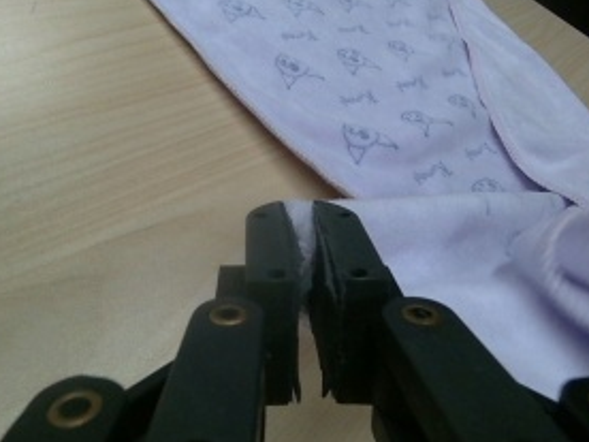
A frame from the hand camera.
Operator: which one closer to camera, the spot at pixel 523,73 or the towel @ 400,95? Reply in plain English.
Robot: Comparing the spot at pixel 523,73 with the towel @ 400,95, the nearer to the camera is the towel @ 400,95.
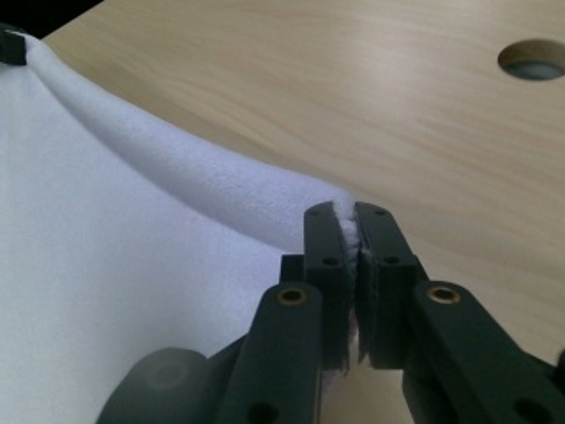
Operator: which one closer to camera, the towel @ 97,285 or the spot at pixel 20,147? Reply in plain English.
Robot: Comparing the towel @ 97,285 with the spot at pixel 20,147, the nearer to the camera is the towel @ 97,285.
